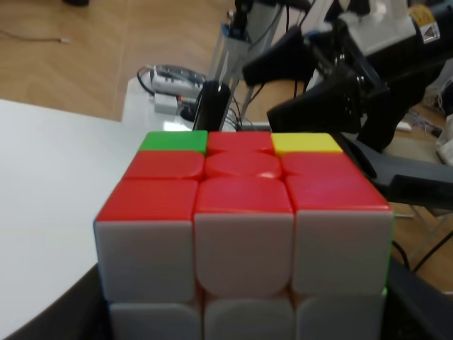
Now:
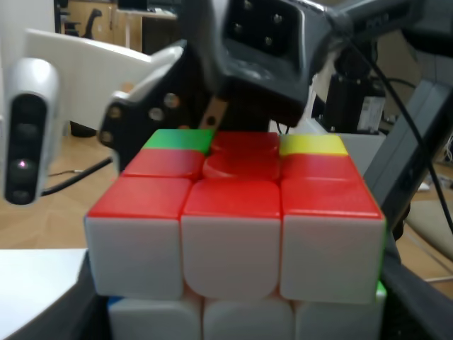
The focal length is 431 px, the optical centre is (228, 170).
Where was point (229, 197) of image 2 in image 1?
moved
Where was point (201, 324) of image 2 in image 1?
moved
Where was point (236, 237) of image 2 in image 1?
moved
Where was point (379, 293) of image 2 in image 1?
moved
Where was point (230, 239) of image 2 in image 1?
moved
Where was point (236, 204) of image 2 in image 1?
moved
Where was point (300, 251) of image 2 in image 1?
moved
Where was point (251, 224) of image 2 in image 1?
moved
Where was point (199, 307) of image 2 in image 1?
moved
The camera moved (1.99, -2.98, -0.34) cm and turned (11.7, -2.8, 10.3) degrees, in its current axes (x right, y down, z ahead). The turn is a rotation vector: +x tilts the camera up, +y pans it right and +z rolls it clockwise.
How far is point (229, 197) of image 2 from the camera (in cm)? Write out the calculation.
Same point in image 1: it moved, so can't triangulate
Depth by eye ≈ 8.0 cm
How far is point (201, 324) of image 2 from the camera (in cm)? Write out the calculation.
Same point in image 1: it moved, so can't triangulate
Depth by eye ≈ 8.2 cm
